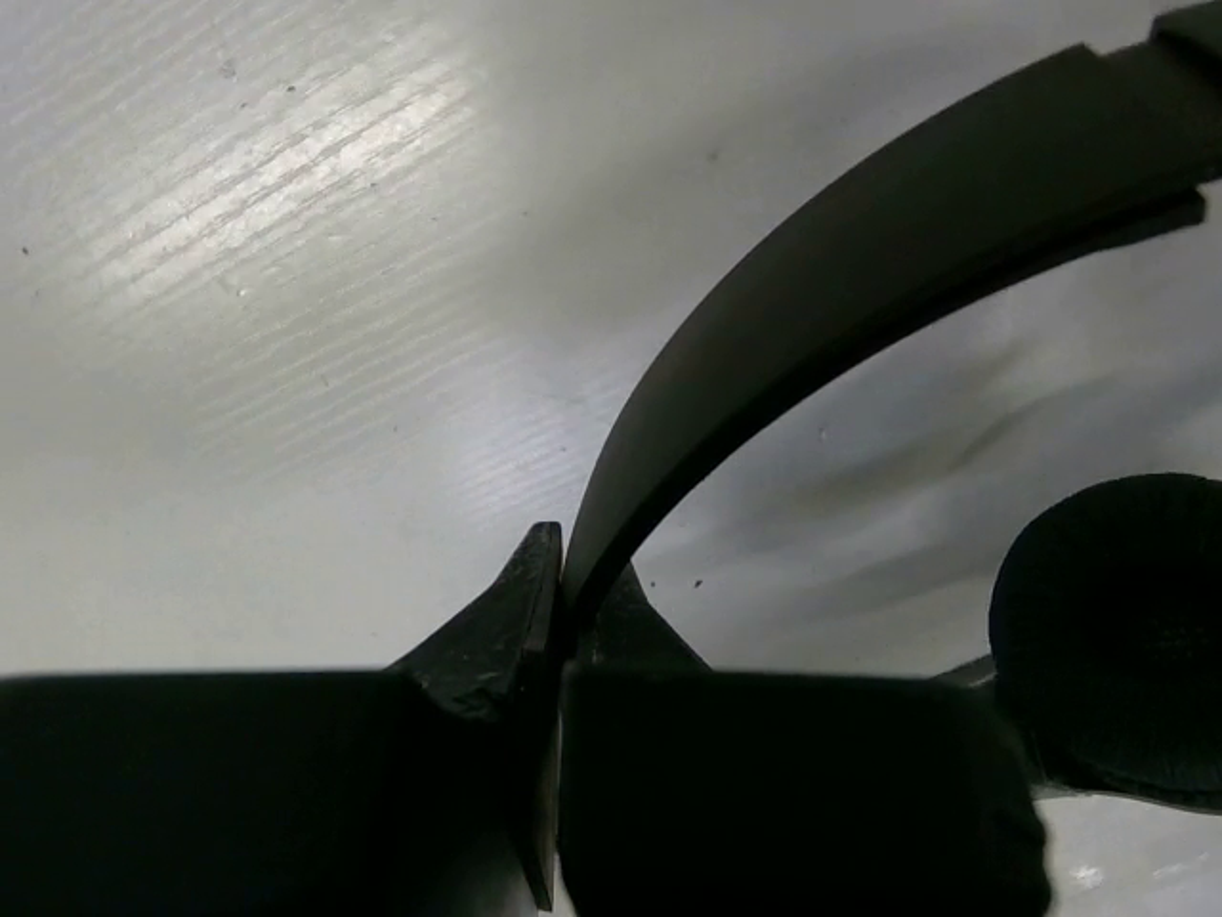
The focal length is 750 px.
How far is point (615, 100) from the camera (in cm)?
16.8
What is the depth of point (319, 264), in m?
0.18
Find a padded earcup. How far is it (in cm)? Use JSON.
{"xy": [1104, 616], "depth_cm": 15.8}
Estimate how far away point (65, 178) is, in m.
0.17
